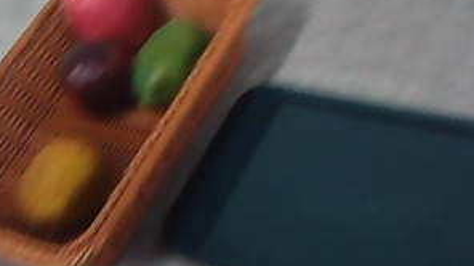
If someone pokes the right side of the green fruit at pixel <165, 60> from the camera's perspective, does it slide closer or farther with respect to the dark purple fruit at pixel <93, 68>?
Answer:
Closer
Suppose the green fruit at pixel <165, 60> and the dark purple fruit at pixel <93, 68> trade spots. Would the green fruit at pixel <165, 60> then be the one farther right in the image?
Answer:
No
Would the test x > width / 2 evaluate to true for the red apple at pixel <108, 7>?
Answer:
No
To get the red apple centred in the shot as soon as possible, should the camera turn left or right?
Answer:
Left
